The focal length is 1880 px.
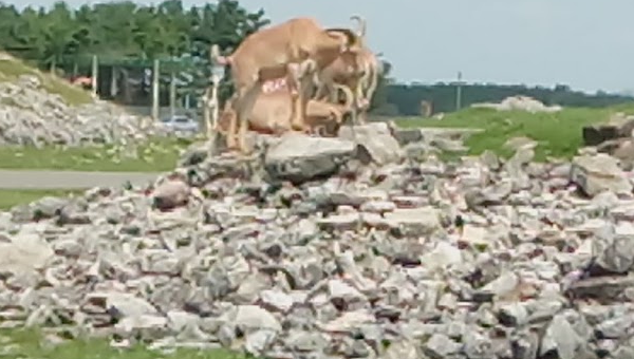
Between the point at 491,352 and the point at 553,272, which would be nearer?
the point at 491,352

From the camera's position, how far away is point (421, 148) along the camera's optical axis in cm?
2347

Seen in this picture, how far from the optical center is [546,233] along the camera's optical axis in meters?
15.8

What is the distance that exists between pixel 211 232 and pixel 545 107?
52.1ft

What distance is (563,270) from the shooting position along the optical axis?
556 inches

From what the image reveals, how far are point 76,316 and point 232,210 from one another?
162 inches

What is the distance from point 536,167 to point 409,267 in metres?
5.48

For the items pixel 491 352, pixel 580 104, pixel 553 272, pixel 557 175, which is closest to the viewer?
pixel 491 352

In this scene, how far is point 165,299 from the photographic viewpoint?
14171mm

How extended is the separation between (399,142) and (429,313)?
9787 mm

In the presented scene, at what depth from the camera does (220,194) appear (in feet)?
63.1

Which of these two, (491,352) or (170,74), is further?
(170,74)

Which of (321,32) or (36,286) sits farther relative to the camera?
(321,32)

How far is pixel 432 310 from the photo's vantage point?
13186 mm

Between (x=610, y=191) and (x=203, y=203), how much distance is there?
13.1ft

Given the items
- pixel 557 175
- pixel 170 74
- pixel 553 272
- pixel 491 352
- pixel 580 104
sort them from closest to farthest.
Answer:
1. pixel 491 352
2. pixel 553 272
3. pixel 557 175
4. pixel 580 104
5. pixel 170 74

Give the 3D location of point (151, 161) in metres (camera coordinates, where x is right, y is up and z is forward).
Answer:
(-3.34, 0.37, 37.93)

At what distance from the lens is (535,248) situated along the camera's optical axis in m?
15.4

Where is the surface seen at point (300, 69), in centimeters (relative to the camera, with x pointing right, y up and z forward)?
(-19, 130, 2213)

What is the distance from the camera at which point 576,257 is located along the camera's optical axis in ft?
47.8

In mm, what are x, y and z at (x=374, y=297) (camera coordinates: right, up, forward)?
(423, -865, 13790)

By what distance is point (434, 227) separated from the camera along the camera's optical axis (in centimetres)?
1628

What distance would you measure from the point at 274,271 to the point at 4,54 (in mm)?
42355
